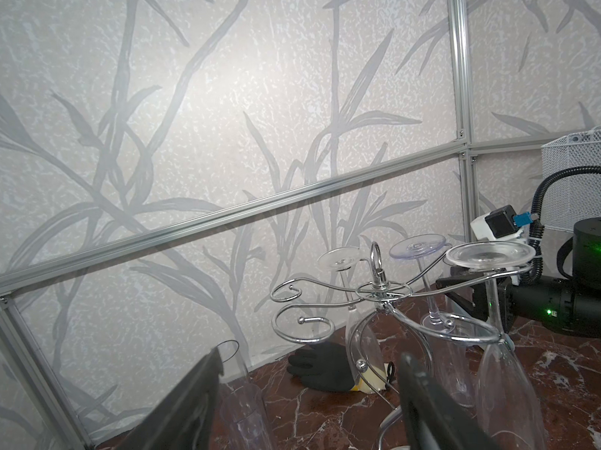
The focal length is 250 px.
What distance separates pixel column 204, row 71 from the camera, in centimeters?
56.5 cm.
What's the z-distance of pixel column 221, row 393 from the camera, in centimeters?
Depth: 36.6 cm.
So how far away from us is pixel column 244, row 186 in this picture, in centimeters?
It's roughly 63.1 cm from the lens.
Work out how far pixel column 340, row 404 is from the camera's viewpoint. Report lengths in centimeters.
It's 51.4 cm away.
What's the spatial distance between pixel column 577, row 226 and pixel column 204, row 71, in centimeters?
Close to 67.7 cm.
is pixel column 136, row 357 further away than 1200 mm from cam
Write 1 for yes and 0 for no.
0
